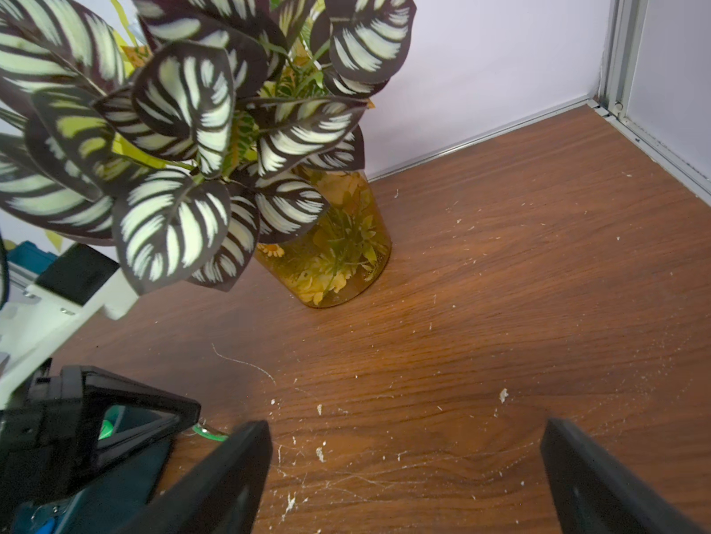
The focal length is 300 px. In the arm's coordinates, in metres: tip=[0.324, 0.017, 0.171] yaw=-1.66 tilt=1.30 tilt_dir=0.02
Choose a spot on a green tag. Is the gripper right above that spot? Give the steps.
Green tag: pixel (208, 432)
Where the gripper would land: (479, 525)
Gap right in the picture ≈ -0.267 m
Gap up in the picture ≈ 0.081 m
Picture right, in the arm's axes = (cos(yaw), sin(yaw)) = (cos(-1.66), sin(-1.66)) = (-0.089, -0.996)
Picture up, in the arm's axes = (-sin(yaw), cos(yaw)) = (0.996, -0.089)
Move = gap right × picture right + gap up × picture up = -0.267 × (-0.089, -0.996) + 0.081 × (0.996, -0.089) = (0.104, 0.259) m
New position = tip + move = (0.324, 0.017) + (0.104, 0.259) = (0.428, 0.276) m
Length of the move = √(0.104² + 0.259²) = 0.279 m
Lined up (within 0.02 m)? 0.279 ≥ 0.02, so no
